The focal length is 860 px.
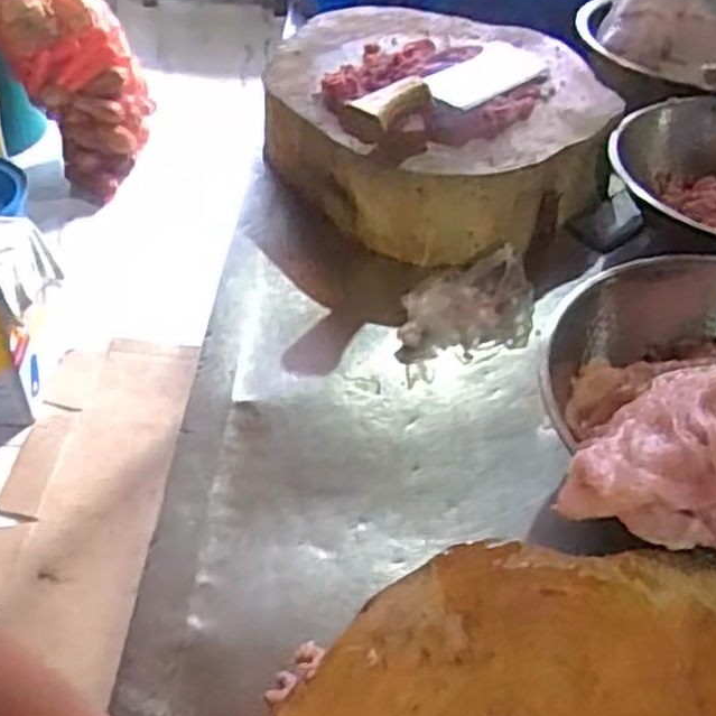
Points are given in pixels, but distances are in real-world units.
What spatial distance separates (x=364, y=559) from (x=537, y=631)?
0.590 ft

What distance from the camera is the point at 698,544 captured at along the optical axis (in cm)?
58.1

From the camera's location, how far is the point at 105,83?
7.607 ft

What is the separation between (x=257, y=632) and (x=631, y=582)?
10.35 inches

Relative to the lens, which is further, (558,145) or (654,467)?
(558,145)

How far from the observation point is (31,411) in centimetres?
172.8

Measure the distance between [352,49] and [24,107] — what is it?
1.602 metres

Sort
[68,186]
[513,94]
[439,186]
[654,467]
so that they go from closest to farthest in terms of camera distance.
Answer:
[654,467]
[439,186]
[513,94]
[68,186]

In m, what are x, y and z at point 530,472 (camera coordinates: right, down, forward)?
(0.151, 0.100, 0.748)

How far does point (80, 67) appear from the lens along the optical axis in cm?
228.7

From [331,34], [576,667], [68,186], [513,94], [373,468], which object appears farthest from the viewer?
[68,186]

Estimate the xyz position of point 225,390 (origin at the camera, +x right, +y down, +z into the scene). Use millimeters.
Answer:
(-121, 30, 785)

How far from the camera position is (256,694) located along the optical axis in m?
0.577

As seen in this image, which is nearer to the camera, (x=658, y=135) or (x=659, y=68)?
(x=658, y=135)

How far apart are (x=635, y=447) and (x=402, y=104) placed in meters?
0.474

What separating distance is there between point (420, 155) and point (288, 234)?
0.183 metres

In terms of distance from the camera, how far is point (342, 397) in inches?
31.42

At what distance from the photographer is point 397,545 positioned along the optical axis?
2.241 feet

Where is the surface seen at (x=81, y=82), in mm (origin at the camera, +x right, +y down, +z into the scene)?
(-735, -732, 2286)

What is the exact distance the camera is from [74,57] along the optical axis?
2223mm

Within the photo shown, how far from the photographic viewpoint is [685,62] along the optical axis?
50.18 inches

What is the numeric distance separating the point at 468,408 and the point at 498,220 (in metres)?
0.254

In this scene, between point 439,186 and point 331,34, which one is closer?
point 439,186
